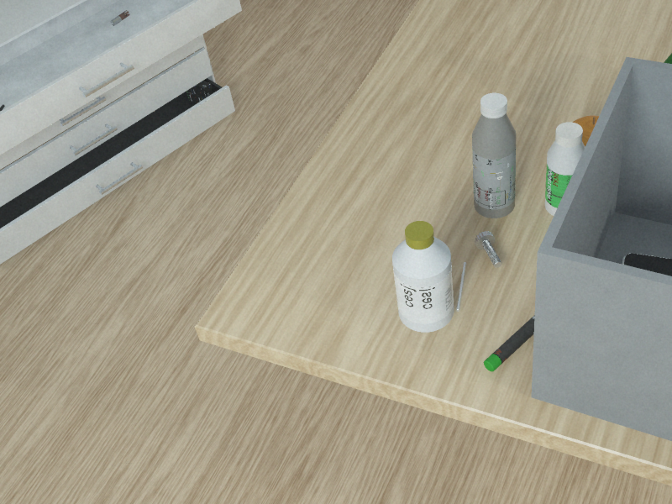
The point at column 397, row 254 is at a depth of 99.2 centimetres.
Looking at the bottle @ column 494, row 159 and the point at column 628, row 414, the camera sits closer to the point at column 628, row 414.
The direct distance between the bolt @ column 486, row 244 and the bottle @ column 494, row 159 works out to 10.1 centimetres.
